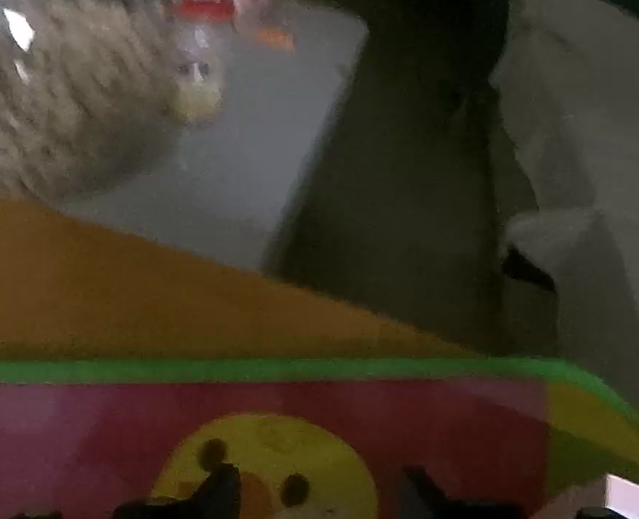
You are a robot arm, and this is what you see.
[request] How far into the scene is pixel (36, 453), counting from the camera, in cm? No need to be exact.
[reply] 18 cm
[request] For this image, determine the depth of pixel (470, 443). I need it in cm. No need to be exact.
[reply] 23 cm
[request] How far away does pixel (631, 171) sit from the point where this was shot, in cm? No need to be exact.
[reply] 87 cm
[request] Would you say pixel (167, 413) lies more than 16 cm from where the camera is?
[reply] Yep
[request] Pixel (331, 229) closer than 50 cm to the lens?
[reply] Nope
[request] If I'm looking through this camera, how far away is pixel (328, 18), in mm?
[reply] 1101 mm
